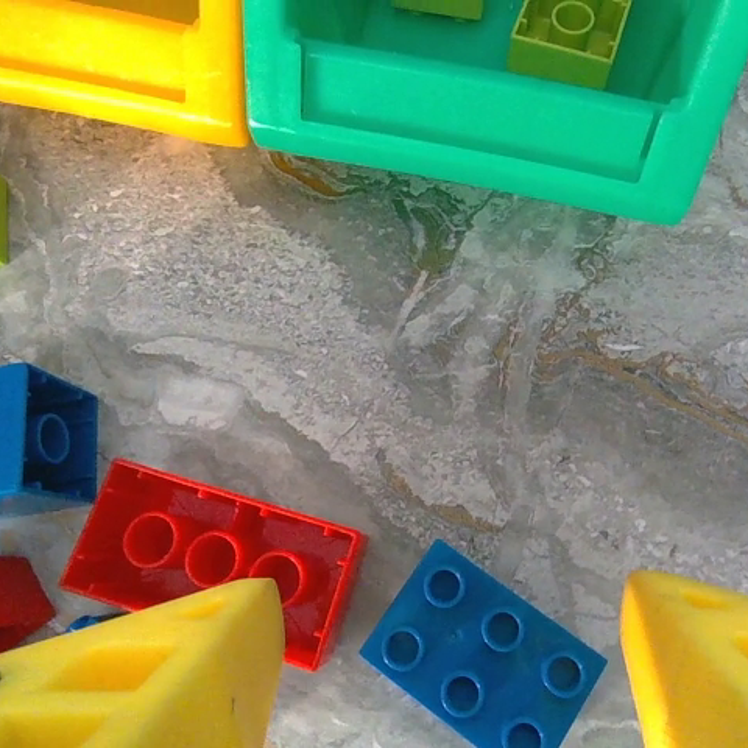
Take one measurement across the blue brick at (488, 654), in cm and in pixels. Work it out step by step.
Actual span: about 3.1 cm
Edge pixels: (441, 720), (527, 601)
Span in the image = sqrt((527 - 441)^2 + (720 - 601)^2) = 147 px
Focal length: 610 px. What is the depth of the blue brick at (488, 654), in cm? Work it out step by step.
Depth = focal length * actual span / span in the image = 610 * 3.1 / 147 = 12.9 cm
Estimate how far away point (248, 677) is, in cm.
8.0
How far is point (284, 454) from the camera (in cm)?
17.1
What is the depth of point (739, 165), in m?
0.20
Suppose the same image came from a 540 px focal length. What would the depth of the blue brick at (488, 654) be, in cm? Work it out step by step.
Depth = focal length * actual span / span in the image = 540 * 3.1 / 147 = 11.4 cm
